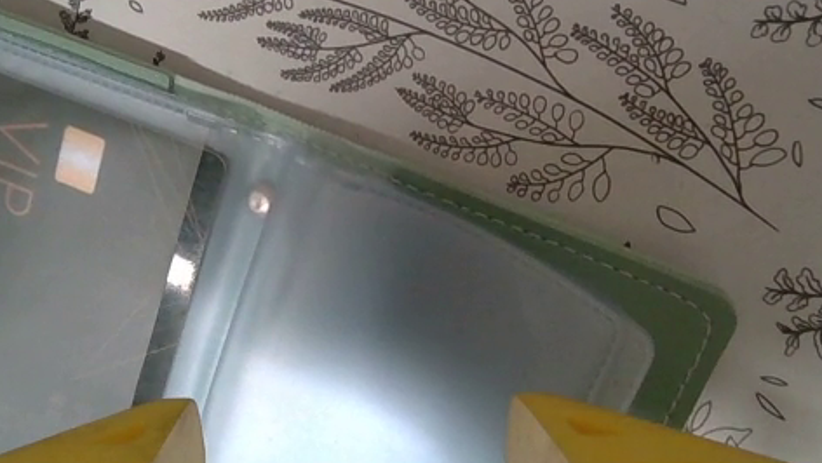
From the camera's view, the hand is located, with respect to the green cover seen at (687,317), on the left.
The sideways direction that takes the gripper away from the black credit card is right.
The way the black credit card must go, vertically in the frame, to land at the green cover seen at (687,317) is down.
